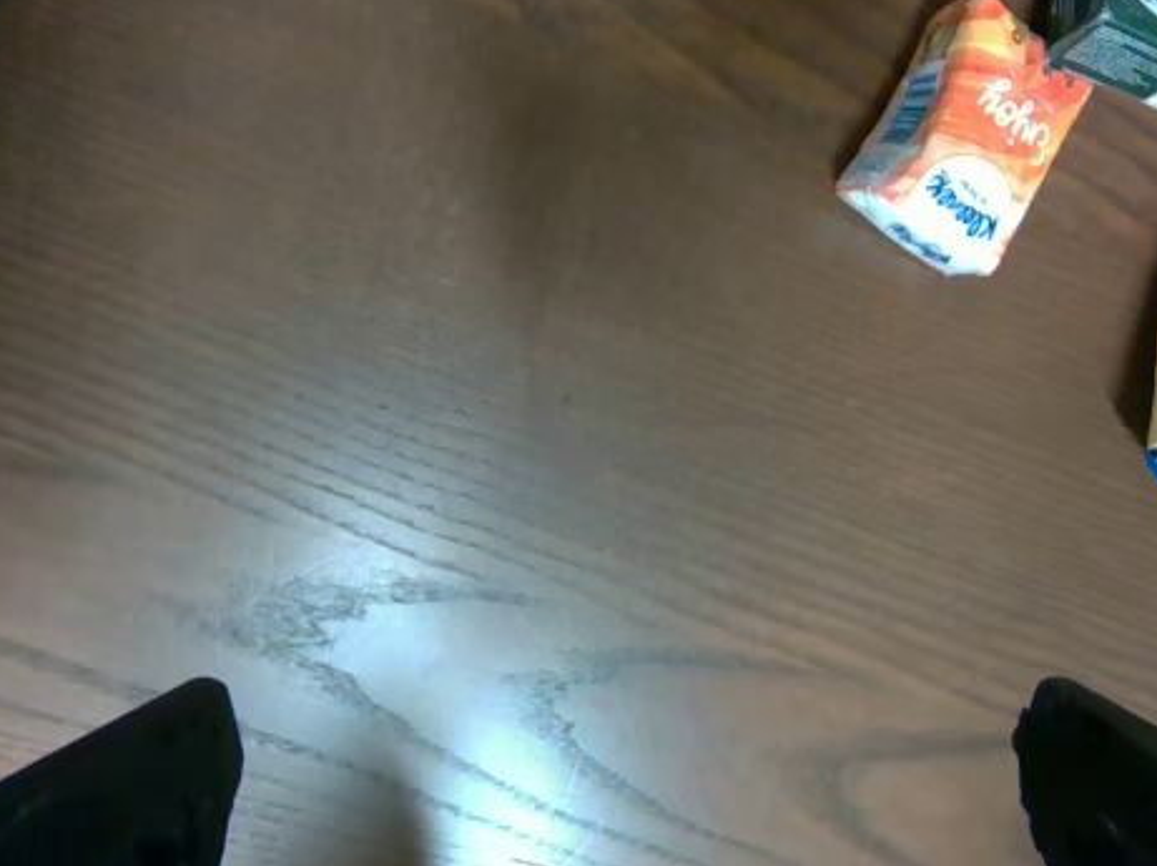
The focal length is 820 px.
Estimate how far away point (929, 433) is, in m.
0.295
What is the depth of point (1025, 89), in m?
0.246
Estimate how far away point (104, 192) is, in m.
0.250
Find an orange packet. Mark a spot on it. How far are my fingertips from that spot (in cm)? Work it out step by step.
Where the fingertips would meet: at (613, 727), depth ≈ 9.5 cm
Orange packet: at (947, 171), depth ≈ 24.4 cm
Forward = object depth − fingertip depth = 24.4 − 9.5 = 14.9 cm
Right of the fingertips ≈ 9.9 cm
Down from the fingertips ≈ -11.4 cm
Distance = √(forward² + right² + down²) = √(14.9² + 9.9² + (-11.4)²) = 21.2 cm
